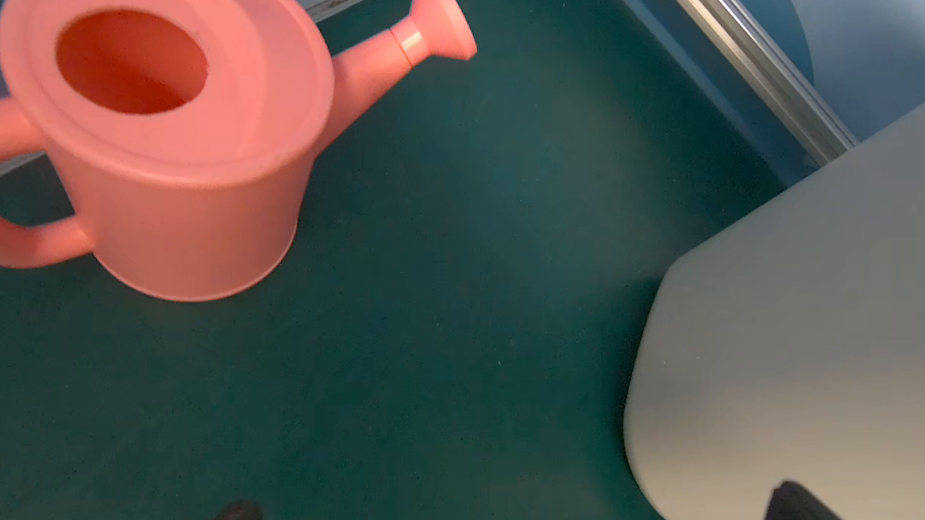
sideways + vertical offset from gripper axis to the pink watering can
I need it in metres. 0.124 m left / 0.055 m up.
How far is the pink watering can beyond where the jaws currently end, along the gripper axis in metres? 0.129 m.
